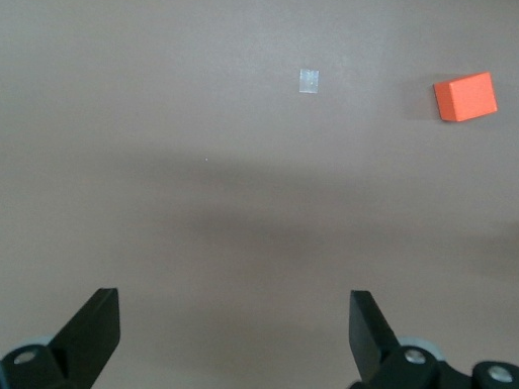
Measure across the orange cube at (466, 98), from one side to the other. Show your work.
Physical size: about 5.1 cm
Opposite edges: (461, 77), (471, 118)
Apparent size = sqrt((471 - 461)^2 + (118 - 77)^2) = 42 px
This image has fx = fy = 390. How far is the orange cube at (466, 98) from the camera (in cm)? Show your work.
Depth = focal length * physical size / apparent size = 390 * 5.1 / 42 = 47.4 cm
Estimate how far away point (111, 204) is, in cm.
54.5
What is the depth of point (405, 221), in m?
0.54
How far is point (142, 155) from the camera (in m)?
0.54
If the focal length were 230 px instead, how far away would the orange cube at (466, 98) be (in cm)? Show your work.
Depth = focal length * physical size / apparent size = 230 * 5.1 / 42 = 27.9 cm
